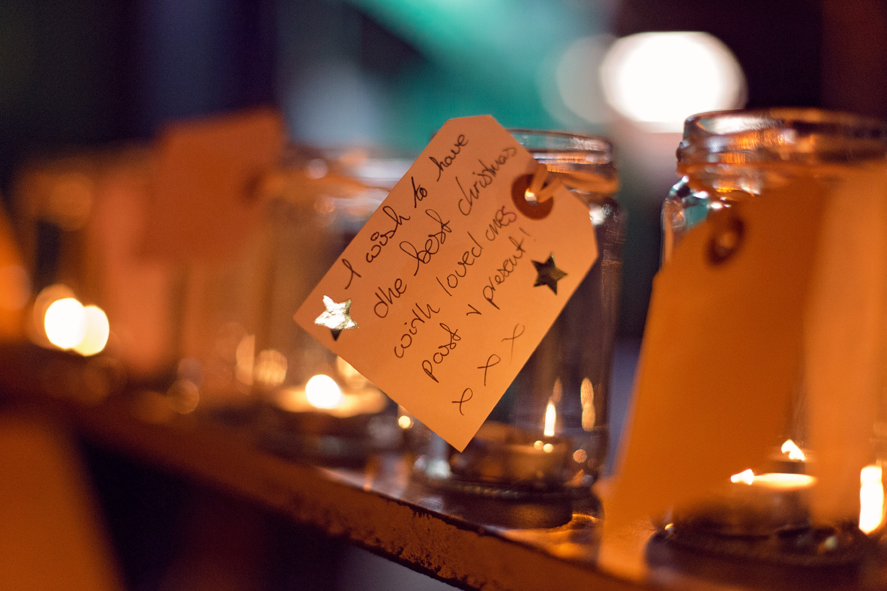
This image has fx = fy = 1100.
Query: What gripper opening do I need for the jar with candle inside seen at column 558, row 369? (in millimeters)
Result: Around 67 millimetres, I'd say.
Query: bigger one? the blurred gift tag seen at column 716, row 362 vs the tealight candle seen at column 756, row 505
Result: That would be the blurred gift tag.
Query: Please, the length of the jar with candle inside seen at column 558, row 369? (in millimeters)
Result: I'd guess 118 millimetres.
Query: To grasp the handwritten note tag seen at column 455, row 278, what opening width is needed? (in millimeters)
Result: About 62 millimetres across.
